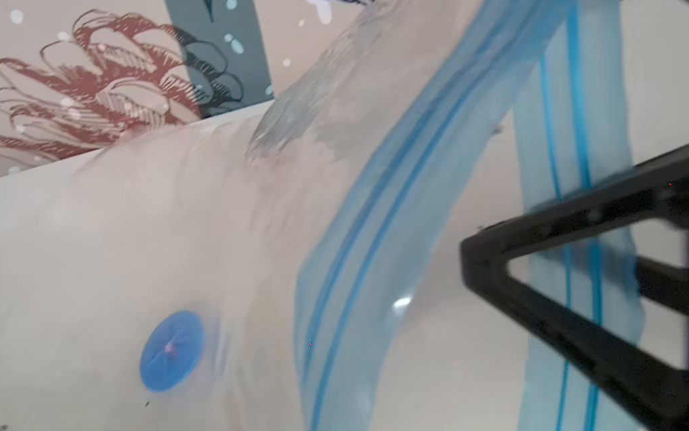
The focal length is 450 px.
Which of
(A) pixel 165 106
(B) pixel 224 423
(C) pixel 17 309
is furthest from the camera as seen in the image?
(A) pixel 165 106

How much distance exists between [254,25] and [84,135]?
215mm

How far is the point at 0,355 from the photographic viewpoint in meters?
0.316

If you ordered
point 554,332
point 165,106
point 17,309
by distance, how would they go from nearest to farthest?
point 554,332 → point 17,309 → point 165,106

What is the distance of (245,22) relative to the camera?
476 mm

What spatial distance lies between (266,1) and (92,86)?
0.197 metres

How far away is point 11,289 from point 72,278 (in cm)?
5.0

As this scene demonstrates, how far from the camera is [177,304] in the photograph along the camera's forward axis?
341mm

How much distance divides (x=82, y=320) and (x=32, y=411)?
0.220 feet

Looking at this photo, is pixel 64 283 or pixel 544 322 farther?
pixel 64 283

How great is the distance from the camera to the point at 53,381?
30.4cm

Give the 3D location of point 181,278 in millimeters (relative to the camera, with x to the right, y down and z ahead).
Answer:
(-134, 48, 357)

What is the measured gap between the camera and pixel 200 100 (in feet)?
1.658

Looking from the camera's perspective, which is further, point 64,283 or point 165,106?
point 165,106

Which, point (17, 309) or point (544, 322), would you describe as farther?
point (17, 309)

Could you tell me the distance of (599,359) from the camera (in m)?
0.112

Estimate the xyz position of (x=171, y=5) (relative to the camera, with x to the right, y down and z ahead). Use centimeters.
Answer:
(-17.0, -19.0, 43.9)

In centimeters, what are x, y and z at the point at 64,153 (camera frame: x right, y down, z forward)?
(-30.9, -6.4, 48.0)

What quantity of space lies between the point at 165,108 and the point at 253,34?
123 millimetres

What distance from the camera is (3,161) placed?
0.460 metres

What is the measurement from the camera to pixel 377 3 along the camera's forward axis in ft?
1.706

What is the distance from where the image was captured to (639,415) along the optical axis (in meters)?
0.103
